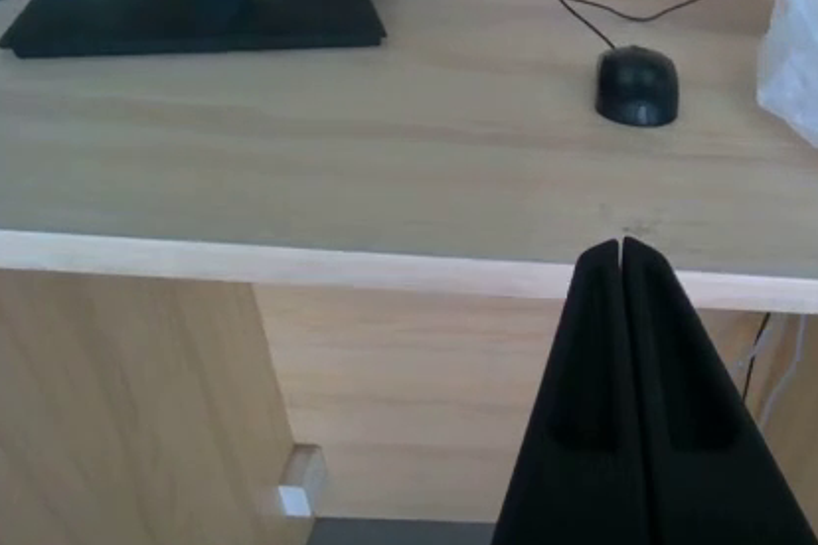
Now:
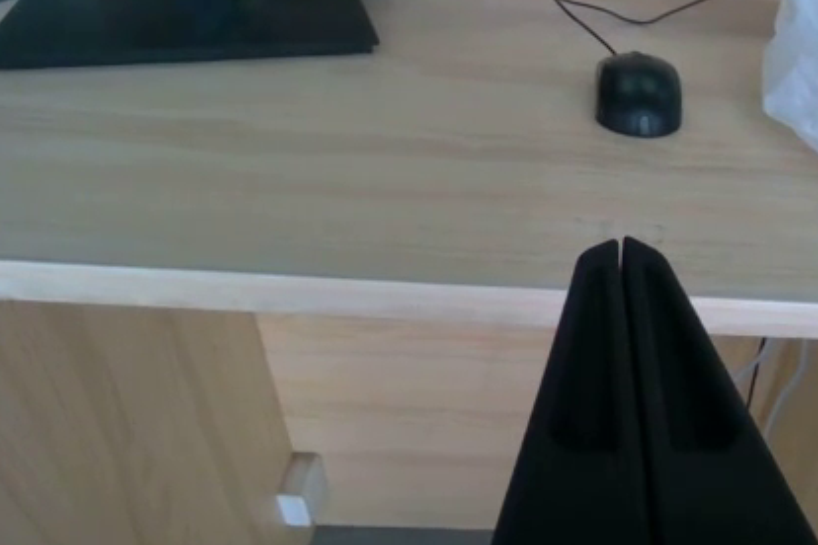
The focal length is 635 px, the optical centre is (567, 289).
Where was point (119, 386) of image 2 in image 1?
[127, 372]
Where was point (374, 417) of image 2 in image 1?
[375, 409]
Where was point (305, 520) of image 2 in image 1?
[305, 511]
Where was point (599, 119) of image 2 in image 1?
[599, 109]
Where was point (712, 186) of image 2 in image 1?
[707, 172]
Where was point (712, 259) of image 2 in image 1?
[708, 239]
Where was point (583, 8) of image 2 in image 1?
[584, 5]
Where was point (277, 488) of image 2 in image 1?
[279, 479]
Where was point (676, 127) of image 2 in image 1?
[673, 117]
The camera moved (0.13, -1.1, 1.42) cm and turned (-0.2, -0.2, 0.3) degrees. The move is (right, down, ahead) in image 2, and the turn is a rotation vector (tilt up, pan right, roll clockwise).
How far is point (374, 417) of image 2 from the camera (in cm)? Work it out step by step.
Match in image 1: (375, 409)
Lens distortion: small
With the camera's turn undone = (375, 409) rotated by (0.2, 0.2, -0.3) degrees = (378, 408)
Shift in y = 408 - 417 = -9 px, too small to triangulate
Depth ~ 99.7 cm
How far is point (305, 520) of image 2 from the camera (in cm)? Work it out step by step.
Match in image 1: (305, 511)
Lens distortion: small
With the camera's turn undone = (305, 511) rotated by (0.2, 0.2, -0.3) degrees = (309, 510)
Shift in y = 510 - 520 = -10 px
Pixels from centre = 510 - 289 = 221 px
Depth = (focal length * move down - pixels from centre * move ahead) / shift = (635 * (-1.1) - 221 * 1.42) / (-10) = (-698.5 - 313.82) / (-10) = -1012.32 / (-10) = 101.2 cm
